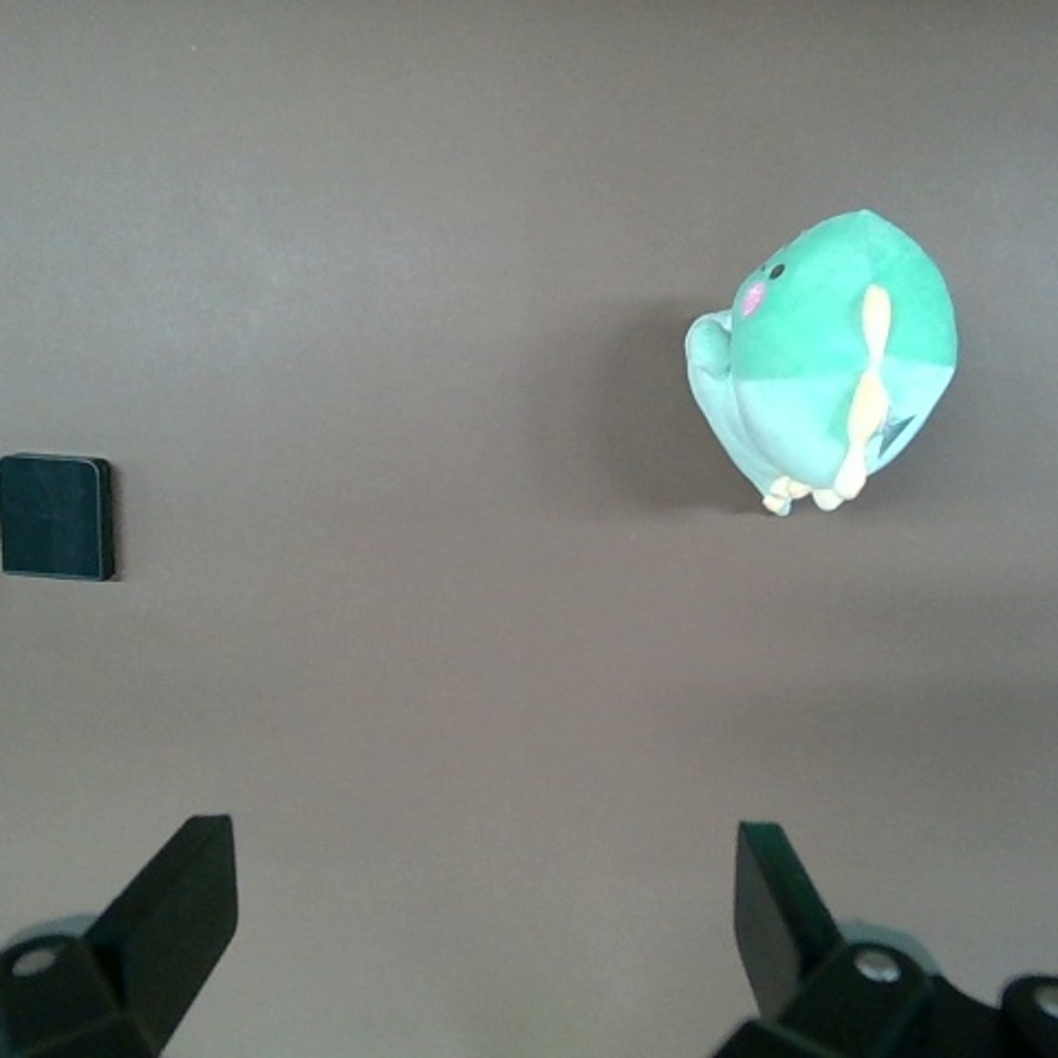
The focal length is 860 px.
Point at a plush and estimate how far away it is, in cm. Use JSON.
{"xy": [825, 364], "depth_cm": 38.0}
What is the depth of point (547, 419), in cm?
56.4
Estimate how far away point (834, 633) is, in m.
0.58
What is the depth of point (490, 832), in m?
0.61
